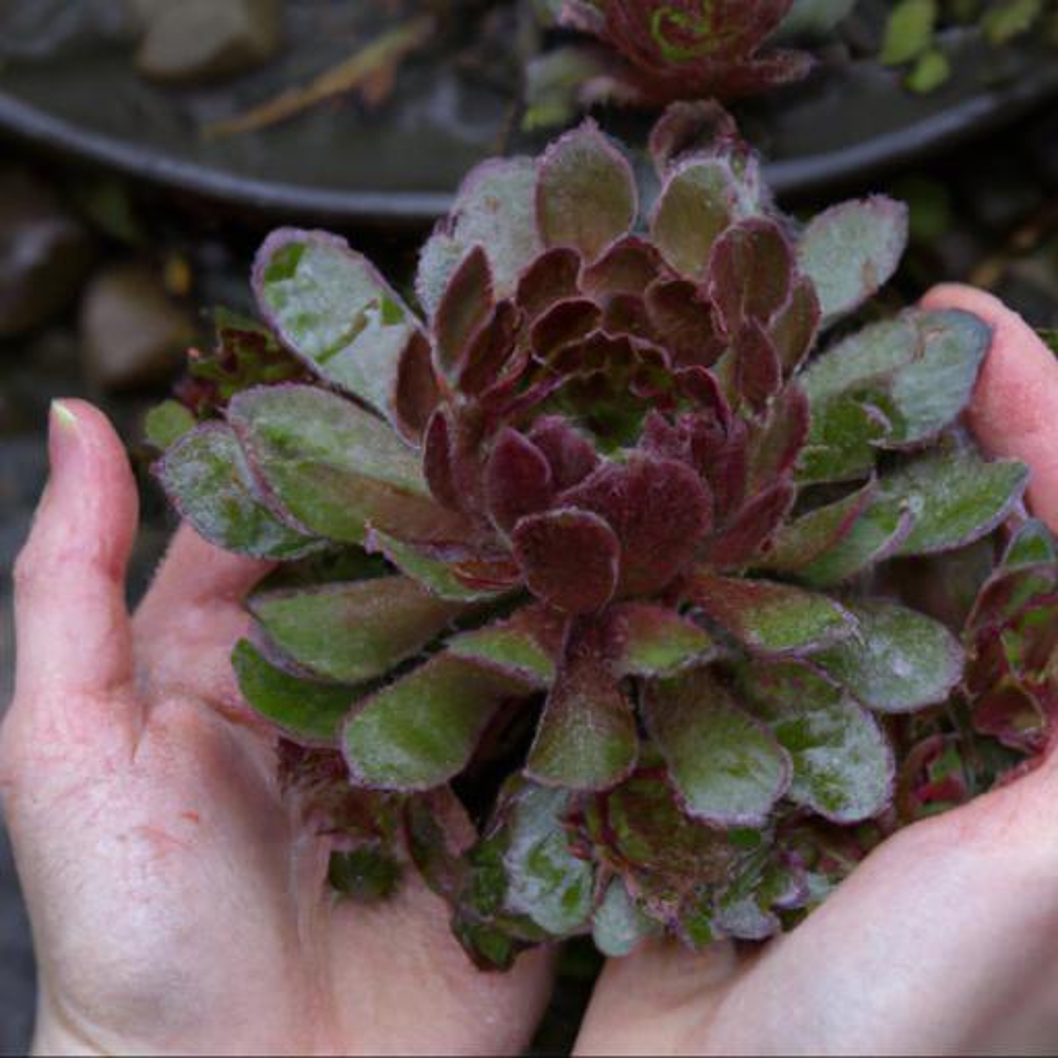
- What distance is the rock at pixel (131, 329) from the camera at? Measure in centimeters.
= 64.6
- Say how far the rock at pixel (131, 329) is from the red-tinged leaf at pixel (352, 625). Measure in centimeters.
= 30.1
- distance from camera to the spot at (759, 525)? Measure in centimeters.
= 35.7
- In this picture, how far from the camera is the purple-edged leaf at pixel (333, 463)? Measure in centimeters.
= 38.2
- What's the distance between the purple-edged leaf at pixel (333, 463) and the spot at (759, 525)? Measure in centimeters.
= 8.0
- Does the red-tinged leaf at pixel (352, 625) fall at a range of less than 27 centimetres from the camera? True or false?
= False.
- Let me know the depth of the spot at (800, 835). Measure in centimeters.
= 38.1
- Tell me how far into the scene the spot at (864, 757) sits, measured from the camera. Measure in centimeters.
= 36.3
